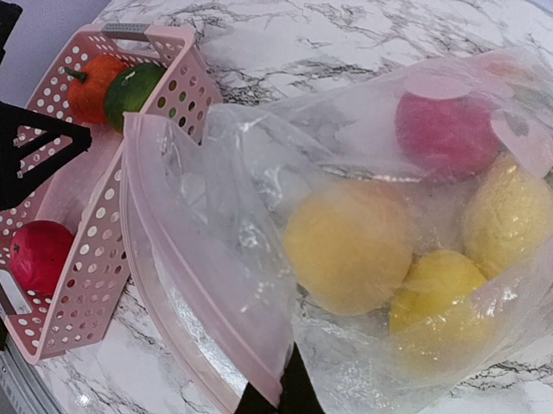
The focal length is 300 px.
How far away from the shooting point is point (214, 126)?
0.248 meters

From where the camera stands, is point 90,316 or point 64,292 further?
point 90,316

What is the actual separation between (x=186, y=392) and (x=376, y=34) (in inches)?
14.39

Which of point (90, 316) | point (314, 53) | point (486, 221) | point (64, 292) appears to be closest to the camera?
point (486, 221)

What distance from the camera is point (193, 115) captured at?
231 mm

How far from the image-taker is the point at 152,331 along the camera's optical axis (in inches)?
9.02

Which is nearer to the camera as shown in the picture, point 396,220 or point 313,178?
point 396,220

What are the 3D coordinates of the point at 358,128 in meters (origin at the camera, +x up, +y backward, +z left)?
(0.060, -0.219, -0.068)

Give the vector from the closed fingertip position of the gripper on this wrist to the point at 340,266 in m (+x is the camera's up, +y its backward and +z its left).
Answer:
(0.016, -0.073, -0.038)

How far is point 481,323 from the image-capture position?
0.135 m

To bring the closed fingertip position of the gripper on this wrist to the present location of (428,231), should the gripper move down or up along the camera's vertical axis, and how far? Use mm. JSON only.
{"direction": "up", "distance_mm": 33}

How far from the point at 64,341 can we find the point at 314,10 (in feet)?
1.304

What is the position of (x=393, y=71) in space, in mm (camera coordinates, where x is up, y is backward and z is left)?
(117, -228, -108)

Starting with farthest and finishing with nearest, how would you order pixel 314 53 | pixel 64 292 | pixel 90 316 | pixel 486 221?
pixel 314 53, pixel 90 316, pixel 64 292, pixel 486 221

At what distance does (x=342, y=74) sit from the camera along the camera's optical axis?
0.241 metres

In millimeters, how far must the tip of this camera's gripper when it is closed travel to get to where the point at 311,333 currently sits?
100

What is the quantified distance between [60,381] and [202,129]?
0.329m

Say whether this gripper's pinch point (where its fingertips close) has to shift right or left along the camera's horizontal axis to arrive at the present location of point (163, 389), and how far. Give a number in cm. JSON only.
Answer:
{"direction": "left", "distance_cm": 9.5}

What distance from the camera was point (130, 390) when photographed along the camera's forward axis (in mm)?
220

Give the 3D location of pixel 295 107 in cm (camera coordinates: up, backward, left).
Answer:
(8.2, -24.2, -2.2)

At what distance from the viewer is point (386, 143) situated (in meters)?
0.207

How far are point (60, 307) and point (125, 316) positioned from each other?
7.3 cm

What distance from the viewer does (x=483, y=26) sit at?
21.5cm

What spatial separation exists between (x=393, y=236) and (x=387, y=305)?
0.044 meters

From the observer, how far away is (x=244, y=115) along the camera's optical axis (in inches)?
9.79

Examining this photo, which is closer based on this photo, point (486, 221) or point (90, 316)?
point (486, 221)

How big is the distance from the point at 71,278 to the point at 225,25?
11.84 inches
